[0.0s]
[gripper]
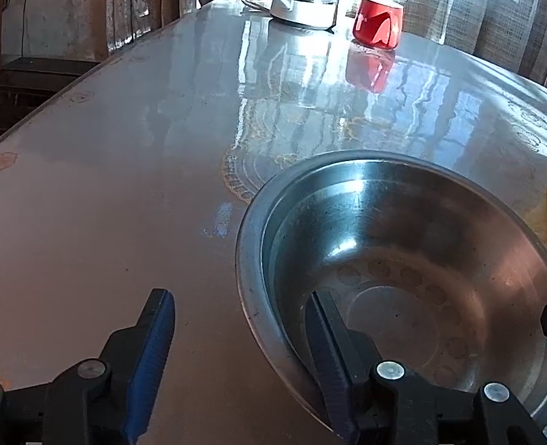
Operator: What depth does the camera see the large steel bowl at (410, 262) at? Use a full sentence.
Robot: The large steel bowl at (410, 262) lies at roughly 8.7 in from the camera.
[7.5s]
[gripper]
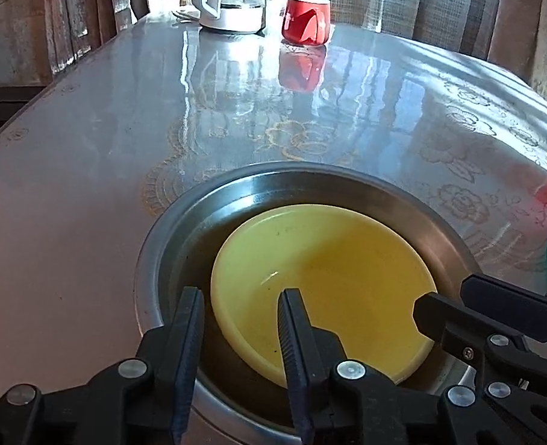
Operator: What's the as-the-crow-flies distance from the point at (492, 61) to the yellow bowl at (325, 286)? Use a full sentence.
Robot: In the real scene, the point at (492, 61) and the yellow bowl at (325, 286) are separated by 44.8 in, point to point.
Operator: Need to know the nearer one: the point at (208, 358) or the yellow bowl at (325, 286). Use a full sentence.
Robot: Out of the point at (208, 358) and the yellow bowl at (325, 286), closest to the camera is the point at (208, 358).
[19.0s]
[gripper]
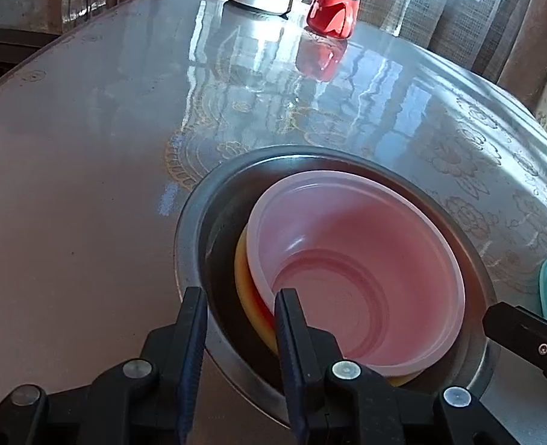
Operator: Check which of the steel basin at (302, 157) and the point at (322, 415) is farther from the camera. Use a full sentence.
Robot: Of the steel basin at (302, 157) and the point at (322, 415), the more distant from the viewpoint is the steel basin at (302, 157).
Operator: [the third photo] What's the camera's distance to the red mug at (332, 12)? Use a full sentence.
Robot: Judging by eye, the red mug at (332, 12) is 22.5 in from the camera.
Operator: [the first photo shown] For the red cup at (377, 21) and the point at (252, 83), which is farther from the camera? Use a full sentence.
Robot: Between the red cup at (377, 21) and the point at (252, 83), the one lying at greater depth is the red cup at (377, 21).
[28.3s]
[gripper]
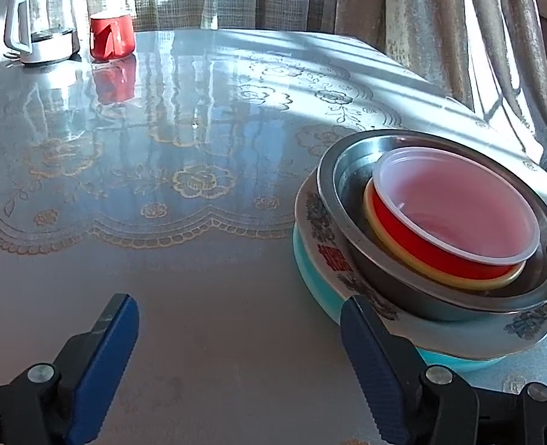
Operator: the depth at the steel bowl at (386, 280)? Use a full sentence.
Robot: Relative to the camera, the steel bowl at (386, 280) sits at a depth of 6.8 in.
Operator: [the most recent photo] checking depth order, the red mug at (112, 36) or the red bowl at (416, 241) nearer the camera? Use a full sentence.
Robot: Of the red mug at (112, 36) and the red bowl at (416, 241), the one in front from the camera's view is the red bowl.
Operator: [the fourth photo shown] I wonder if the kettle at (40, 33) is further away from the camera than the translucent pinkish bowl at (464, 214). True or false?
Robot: True.
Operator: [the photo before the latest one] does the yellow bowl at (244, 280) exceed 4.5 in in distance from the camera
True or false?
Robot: True.
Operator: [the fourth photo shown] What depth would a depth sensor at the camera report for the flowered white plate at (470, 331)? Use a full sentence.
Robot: From the lens, the flowered white plate at (470, 331) is about 6.8 in away.
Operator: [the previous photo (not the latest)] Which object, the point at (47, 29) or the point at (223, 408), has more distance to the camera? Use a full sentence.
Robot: Of the point at (47, 29) and the point at (223, 408), the one farther from the camera is the point at (47, 29).
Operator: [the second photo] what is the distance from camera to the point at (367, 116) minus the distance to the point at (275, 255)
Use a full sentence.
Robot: Relative to the point at (275, 255), the point at (367, 116) is further back by 8.6 in.
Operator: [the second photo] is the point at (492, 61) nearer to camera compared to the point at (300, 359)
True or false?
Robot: False.
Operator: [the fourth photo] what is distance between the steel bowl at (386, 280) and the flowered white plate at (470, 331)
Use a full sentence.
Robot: The Euclidean distance from the steel bowl at (386, 280) to the flowered white plate at (470, 331) measures 2.4 in.
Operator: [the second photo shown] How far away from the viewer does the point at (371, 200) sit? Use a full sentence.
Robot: The camera is separated from the point at (371, 200) by 8.9 in.
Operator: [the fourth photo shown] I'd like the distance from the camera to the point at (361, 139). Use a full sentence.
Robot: The distance from the camera to the point at (361, 139) is 9.9 in.
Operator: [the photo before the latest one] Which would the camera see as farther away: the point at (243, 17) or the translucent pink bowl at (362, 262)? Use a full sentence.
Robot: Comparing the translucent pink bowl at (362, 262) and the point at (243, 17), the more distant object is the point at (243, 17).
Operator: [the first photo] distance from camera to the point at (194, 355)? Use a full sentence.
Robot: The scene depth at the point at (194, 355) is 6.4 in.
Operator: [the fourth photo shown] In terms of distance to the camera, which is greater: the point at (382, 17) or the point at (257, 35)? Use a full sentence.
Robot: Between the point at (257, 35) and the point at (382, 17), the one that lies farther from the camera is the point at (382, 17).
